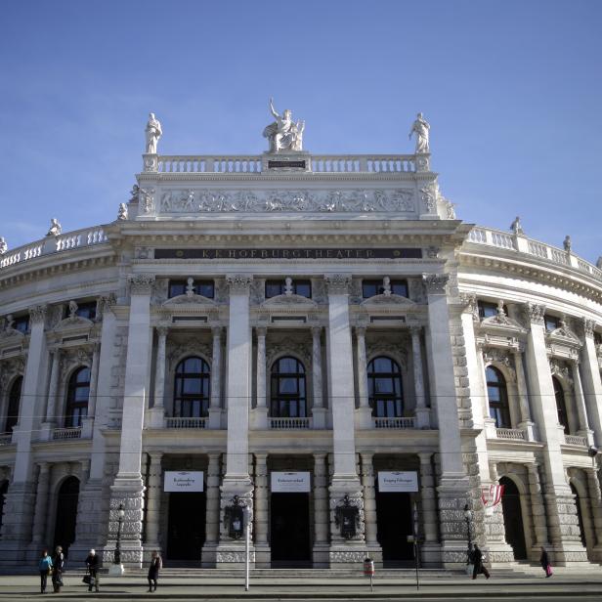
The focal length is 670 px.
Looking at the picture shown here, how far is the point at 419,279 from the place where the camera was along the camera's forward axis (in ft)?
129

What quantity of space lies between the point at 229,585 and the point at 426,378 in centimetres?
1577

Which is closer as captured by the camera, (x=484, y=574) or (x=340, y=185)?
(x=484, y=574)

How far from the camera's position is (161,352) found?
37.9 m

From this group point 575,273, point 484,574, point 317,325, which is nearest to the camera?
point 484,574

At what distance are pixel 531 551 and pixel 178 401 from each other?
2188 cm

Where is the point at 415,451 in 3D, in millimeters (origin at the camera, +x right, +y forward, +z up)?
(6121, 35969, -7997)

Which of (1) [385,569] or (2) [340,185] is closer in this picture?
(1) [385,569]

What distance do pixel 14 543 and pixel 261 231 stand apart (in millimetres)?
22792

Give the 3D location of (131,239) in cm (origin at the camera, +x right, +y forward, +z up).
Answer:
(-982, 3909, 354)

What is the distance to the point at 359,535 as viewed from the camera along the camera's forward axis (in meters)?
33.9

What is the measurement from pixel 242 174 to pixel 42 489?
22.2 metres

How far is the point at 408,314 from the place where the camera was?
38.7 meters

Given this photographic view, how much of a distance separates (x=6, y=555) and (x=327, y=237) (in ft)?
84.8

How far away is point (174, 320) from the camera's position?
38.6m

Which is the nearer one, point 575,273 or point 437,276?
point 437,276

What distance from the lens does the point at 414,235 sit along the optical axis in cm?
3916

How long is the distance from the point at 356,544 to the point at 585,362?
22.1 metres

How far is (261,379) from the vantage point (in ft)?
123

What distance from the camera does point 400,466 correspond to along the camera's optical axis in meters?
37.3

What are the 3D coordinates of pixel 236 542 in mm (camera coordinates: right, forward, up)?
(-3257, 33812, -12121)

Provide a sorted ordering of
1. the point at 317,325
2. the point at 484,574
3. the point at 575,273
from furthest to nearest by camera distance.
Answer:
the point at 575,273 → the point at 317,325 → the point at 484,574

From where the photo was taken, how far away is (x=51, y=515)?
39.8m
